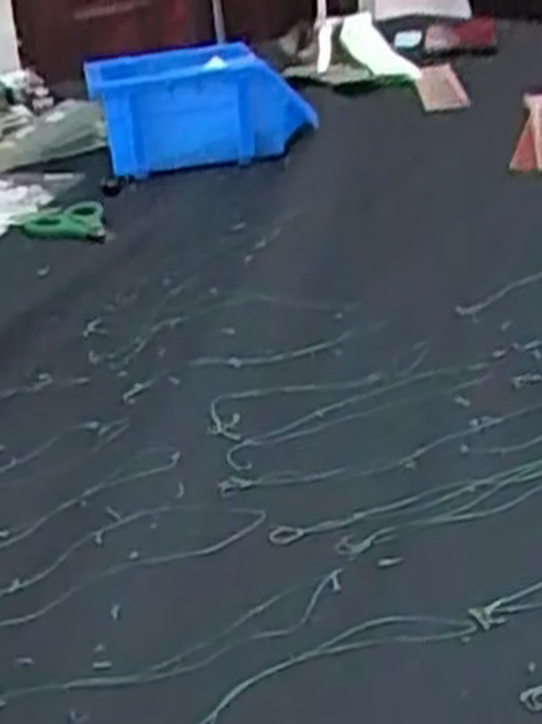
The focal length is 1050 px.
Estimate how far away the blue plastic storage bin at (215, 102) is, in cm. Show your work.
Edge pixels: (105, 135), (311, 105)
True size ≈ 17.5 cm
Size in pixels = √((311 − 105)² + (135 − 105)²) = 208 px
Depth = focal length × true size / size in pixels = 1050 × 17.5 / 208 = 88.3 cm
